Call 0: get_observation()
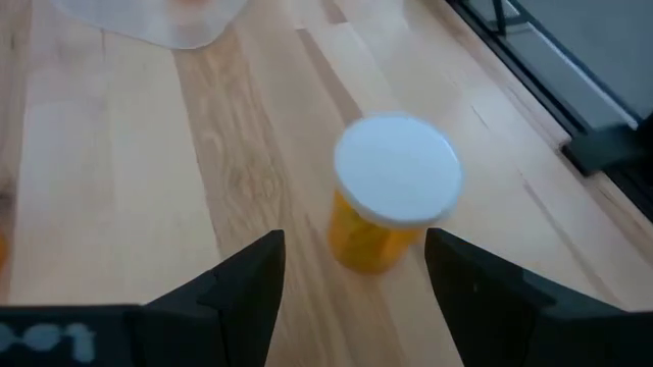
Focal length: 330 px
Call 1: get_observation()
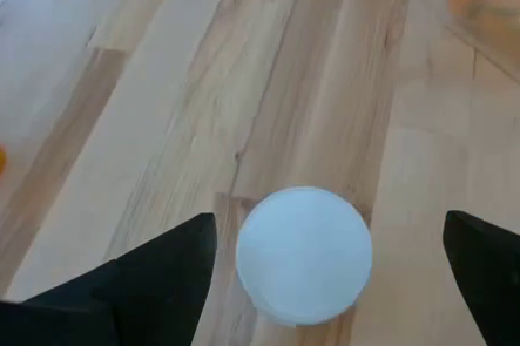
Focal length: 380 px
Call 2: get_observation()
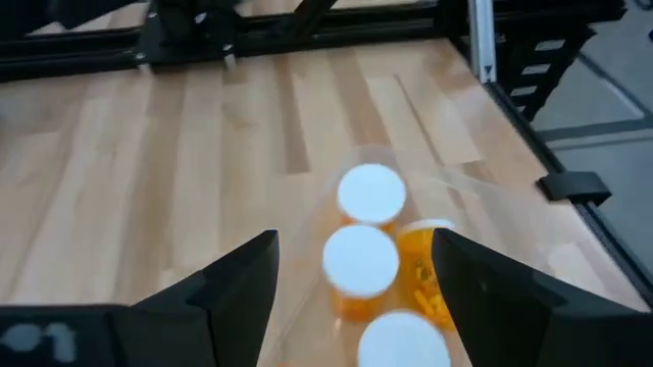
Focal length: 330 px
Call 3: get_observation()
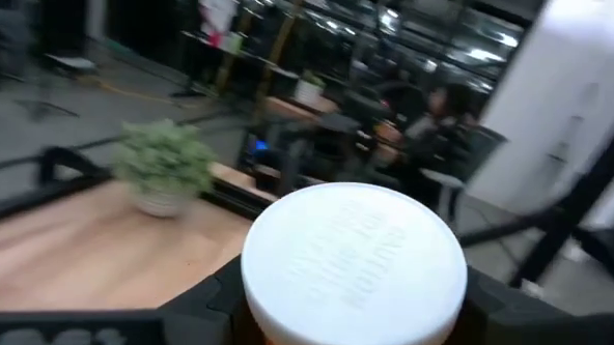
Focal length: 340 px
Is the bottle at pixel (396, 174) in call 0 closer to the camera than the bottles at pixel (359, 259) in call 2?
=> yes
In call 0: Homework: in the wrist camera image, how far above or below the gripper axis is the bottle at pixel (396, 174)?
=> 1.9 cm up
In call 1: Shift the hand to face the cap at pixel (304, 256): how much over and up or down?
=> 0.8 cm to the left, 1.6 cm down
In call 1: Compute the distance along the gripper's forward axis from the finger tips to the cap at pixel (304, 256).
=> 1.1 cm
